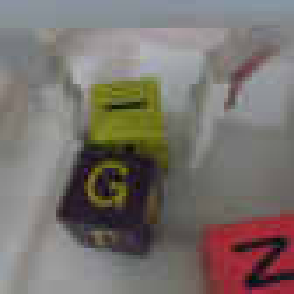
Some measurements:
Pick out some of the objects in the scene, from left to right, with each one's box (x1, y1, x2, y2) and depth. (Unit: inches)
- purple letter block: [60, 147, 161, 256], 6.1 in
- yellow letter block: [91, 77, 168, 168], 6.9 in
- red letter block: [203, 214, 294, 294], 5.4 in

